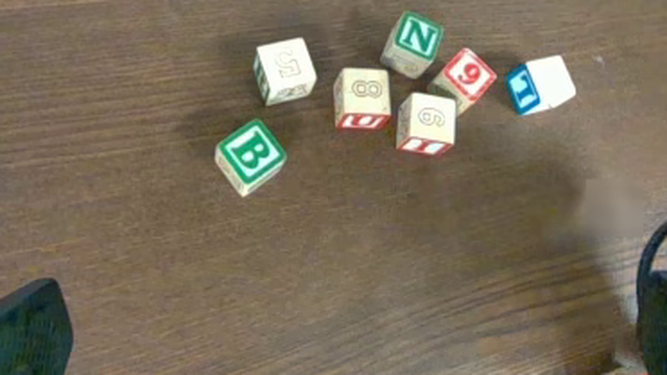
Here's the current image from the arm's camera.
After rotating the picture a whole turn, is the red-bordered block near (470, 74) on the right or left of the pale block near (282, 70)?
right
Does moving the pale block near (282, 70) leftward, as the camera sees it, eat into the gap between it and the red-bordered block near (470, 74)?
no
